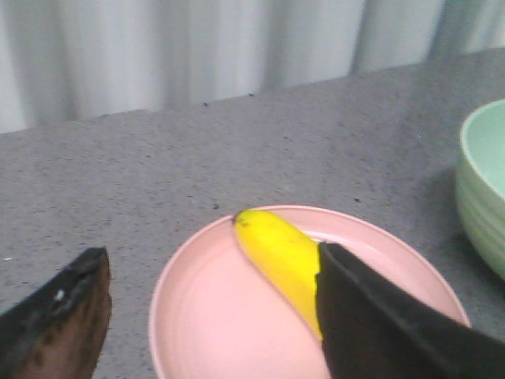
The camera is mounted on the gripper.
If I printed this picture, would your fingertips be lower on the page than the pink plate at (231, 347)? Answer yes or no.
No.
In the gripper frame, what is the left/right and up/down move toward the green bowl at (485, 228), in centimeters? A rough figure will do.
Move the gripper 19 cm to the right and 7 cm down.
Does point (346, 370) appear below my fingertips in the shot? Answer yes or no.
Yes.
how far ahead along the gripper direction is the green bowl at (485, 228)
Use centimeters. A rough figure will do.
17 cm forward.
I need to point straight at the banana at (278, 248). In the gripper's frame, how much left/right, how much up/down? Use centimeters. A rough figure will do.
The sideways and vertical offset from the gripper's axis to the banana at (278, 248) is 5 cm to the right and 9 cm down.
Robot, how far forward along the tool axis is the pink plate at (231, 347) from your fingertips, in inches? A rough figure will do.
It's 6 in.
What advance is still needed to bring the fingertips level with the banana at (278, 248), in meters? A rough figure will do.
0.18 m or so.
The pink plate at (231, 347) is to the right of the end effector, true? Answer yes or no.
Yes.
